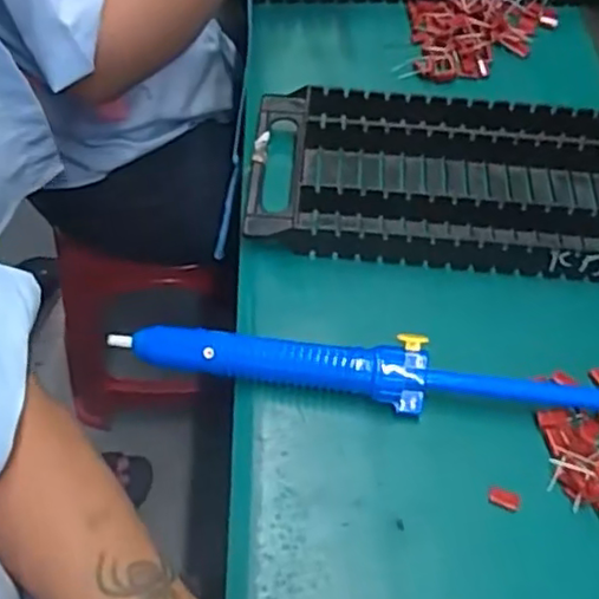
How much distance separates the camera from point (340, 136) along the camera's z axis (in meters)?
0.543

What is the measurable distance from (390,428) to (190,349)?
12.7 centimetres

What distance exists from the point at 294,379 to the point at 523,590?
0.535 feet

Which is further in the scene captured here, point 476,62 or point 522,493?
point 476,62

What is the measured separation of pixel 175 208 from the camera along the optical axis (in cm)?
75.9

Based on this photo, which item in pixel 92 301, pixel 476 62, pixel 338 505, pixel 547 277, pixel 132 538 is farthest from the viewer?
pixel 92 301

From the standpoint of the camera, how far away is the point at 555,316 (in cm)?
49.4

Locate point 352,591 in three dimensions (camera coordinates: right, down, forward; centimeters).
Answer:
(2.7, 15.1, 38.6)

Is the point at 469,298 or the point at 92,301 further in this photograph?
the point at 92,301

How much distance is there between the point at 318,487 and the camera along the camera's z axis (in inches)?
16.31

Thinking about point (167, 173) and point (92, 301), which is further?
point (92, 301)

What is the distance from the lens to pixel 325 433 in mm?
429

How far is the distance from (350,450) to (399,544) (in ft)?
0.185

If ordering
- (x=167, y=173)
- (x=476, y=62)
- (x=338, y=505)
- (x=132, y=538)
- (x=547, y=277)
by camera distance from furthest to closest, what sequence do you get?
(x=167, y=173)
(x=476, y=62)
(x=547, y=277)
(x=338, y=505)
(x=132, y=538)

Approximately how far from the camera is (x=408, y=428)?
436mm

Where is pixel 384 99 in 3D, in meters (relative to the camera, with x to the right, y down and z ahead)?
(0.063, -0.151, 0.541)

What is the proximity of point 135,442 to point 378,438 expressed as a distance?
76.1cm

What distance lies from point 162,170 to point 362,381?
0.409 meters

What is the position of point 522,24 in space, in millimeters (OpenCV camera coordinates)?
(197, -244, 639)

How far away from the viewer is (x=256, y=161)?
0.515 meters

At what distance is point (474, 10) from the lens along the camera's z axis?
2.039 ft

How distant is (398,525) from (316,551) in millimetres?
48

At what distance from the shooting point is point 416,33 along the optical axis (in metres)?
0.622
